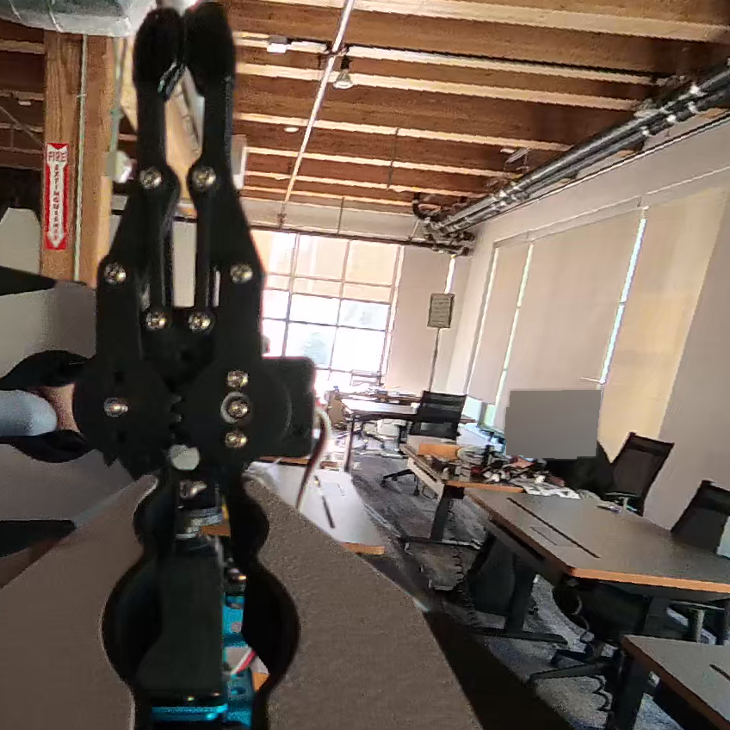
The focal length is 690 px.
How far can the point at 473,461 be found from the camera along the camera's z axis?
15.195ft

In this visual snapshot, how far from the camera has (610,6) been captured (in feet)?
14.882

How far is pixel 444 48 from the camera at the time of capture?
5114 mm

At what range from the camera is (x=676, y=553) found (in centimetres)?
295.7

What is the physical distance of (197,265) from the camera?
16.4cm
